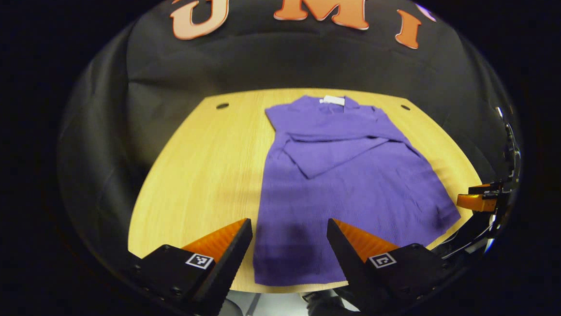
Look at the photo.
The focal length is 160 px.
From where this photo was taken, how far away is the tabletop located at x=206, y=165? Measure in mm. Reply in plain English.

The depth of the tabletop located at x=206, y=165 is 314 mm.

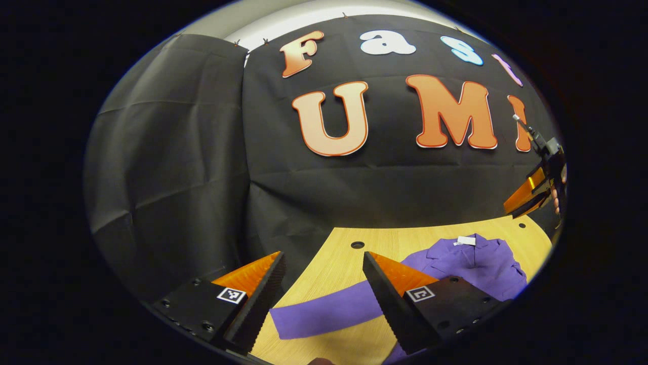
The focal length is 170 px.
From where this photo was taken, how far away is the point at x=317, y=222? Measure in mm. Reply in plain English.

The depth of the point at x=317, y=222 is 816 mm.

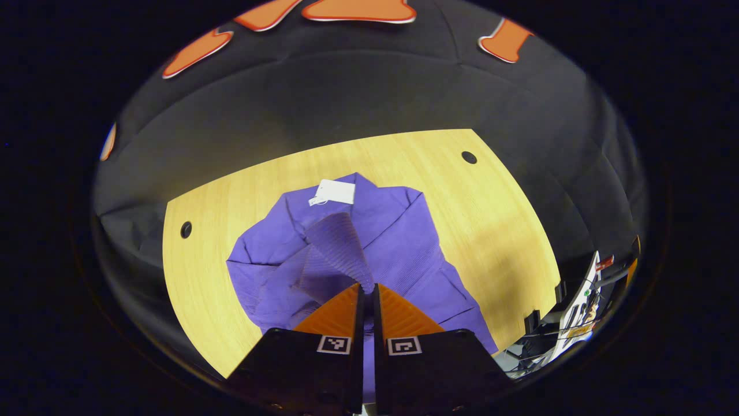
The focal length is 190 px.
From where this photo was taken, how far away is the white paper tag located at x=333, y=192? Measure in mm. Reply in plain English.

The depth of the white paper tag located at x=333, y=192 is 419 mm.

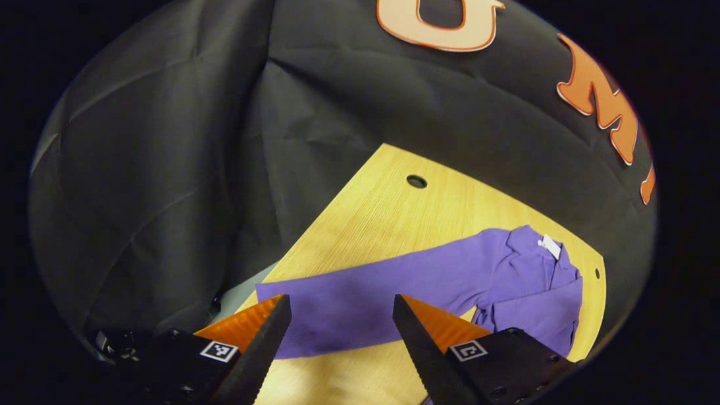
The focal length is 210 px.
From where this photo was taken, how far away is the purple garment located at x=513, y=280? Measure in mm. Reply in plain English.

The depth of the purple garment located at x=513, y=280 is 321 mm.

